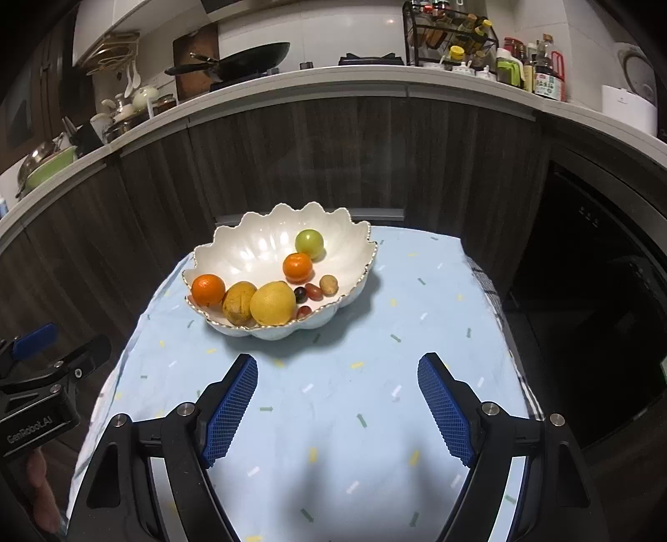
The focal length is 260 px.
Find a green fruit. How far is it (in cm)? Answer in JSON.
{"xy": [309, 239], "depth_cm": 39.9}
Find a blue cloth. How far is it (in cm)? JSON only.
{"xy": [339, 443], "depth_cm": 21.6}
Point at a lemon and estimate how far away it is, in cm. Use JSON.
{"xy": [274, 302], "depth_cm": 29.5}
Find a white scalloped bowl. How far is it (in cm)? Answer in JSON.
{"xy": [251, 251], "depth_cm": 44.0}
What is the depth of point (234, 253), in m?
0.425
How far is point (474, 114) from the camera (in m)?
0.449
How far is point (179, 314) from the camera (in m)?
0.356
